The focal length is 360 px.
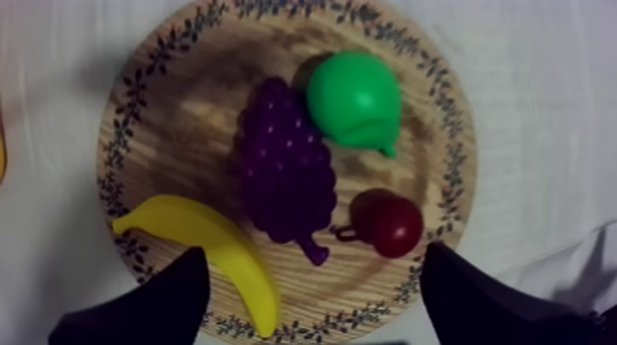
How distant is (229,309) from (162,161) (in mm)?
139

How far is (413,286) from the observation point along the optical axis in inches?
12.21

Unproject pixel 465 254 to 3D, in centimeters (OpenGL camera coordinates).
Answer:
(16.0, -8.0, -32.9)

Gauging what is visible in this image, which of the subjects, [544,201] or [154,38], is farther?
[544,201]

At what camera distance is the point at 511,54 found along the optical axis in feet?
0.998

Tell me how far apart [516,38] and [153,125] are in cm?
35.6

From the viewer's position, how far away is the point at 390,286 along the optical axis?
0.309 meters

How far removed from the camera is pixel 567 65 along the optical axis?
318 millimetres

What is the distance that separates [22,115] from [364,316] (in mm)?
368

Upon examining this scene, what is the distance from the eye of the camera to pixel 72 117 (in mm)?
251

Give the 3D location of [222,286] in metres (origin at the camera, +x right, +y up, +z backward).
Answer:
(-0.073, -0.095, -0.289)

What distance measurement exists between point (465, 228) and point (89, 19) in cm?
39.8

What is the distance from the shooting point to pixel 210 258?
0.250m

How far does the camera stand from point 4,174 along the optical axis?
0.246 m

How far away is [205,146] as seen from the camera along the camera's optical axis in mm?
273

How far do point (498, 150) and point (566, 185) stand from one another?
0.128 m

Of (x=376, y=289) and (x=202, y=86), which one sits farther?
(x=376, y=289)

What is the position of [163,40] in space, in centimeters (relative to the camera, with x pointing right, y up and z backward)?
(-11.3, 10.6, -24.7)

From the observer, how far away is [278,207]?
24.1 cm

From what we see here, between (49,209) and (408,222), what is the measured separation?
0.312 meters

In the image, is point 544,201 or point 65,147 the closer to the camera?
point 65,147
